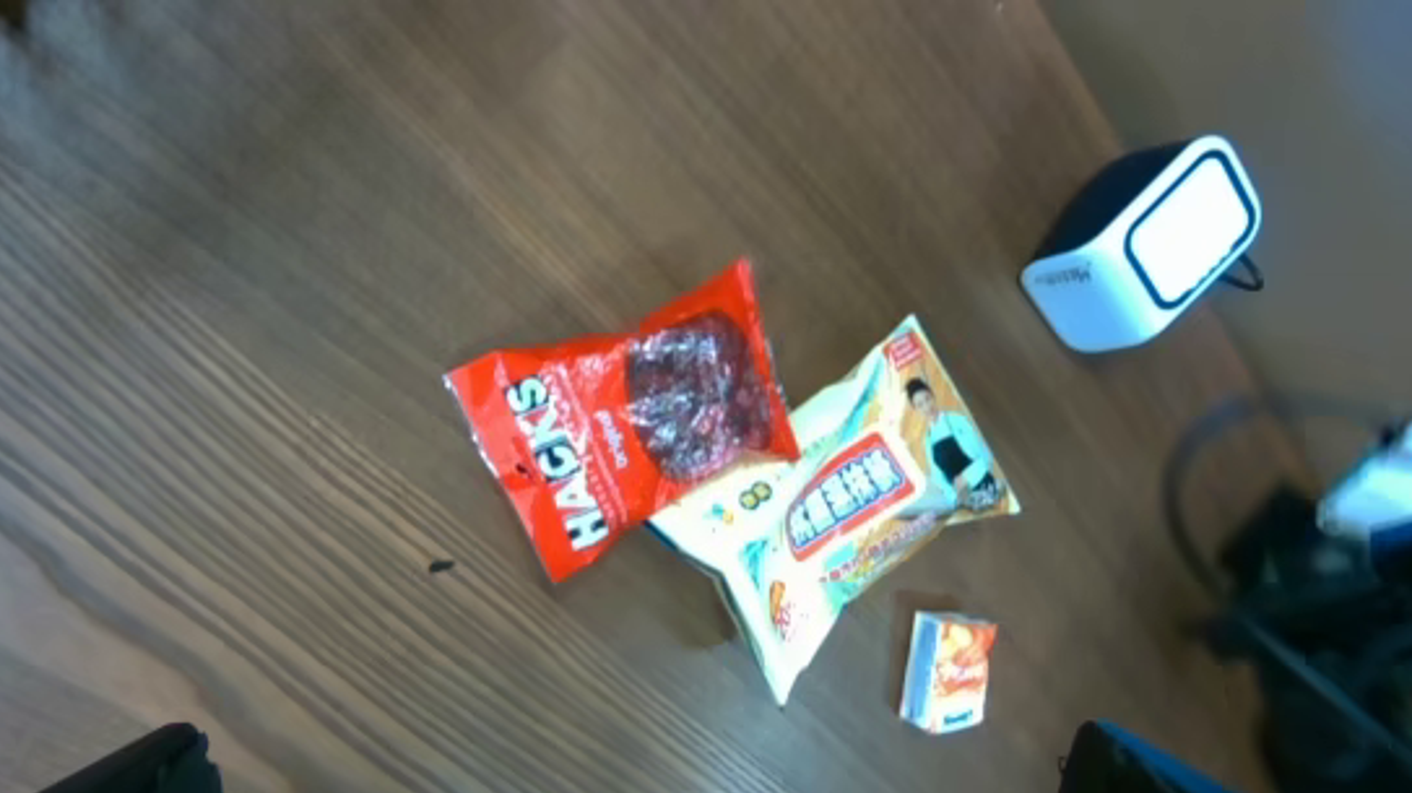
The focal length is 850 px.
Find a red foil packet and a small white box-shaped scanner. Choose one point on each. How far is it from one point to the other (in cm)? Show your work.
Red foil packet: pixel (614, 417), depth ~ 40.9 cm
Small white box-shaped scanner: pixel (1155, 224), depth ~ 51.9 cm
Difference in the image plane ~ 35.5 cm
Depth difference = 51.9 - 40.9 = 11.0 cm
Total distance = sqrt(difference in the image plane**2 + depth difference**2) = sqrt(35.5**2 + 11.0**2) = 37.2 cm
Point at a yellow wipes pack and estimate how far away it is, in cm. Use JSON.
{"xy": [799, 529], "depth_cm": 47.0}
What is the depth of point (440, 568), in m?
0.411
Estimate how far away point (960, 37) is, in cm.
52.8
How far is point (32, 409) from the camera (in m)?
0.333
